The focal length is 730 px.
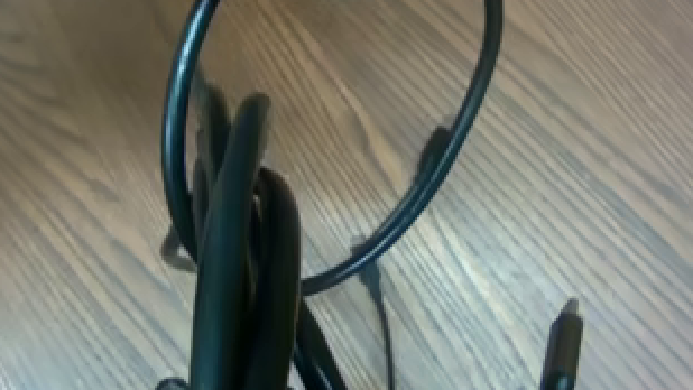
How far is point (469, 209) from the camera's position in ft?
1.49

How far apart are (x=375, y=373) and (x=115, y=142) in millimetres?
223

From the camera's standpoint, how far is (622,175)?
45.5cm

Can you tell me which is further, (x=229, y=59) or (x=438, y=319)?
(x=229, y=59)

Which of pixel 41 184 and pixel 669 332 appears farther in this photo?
pixel 41 184

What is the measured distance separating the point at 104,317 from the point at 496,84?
28.8 centimetres

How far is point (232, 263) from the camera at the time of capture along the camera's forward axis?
0.270 ft

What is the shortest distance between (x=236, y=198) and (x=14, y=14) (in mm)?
482

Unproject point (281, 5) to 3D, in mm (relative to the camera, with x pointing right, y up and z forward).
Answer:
(-45, 128, 484)

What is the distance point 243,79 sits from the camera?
1.560 feet

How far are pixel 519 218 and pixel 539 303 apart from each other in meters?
0.05

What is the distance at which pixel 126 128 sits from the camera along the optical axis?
474 mm

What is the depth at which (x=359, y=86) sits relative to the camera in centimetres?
47.2

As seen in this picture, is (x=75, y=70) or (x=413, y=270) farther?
(x=75, y=70)

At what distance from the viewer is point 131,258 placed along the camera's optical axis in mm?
458

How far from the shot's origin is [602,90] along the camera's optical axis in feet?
1.52

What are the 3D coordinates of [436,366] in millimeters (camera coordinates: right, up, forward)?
(50, -99, 439)

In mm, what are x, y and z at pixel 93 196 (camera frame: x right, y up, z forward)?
(-169, -1, 467)

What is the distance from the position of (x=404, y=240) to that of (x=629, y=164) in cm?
14.0

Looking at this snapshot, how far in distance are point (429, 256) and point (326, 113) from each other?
111mm

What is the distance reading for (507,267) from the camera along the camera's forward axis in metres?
0.45
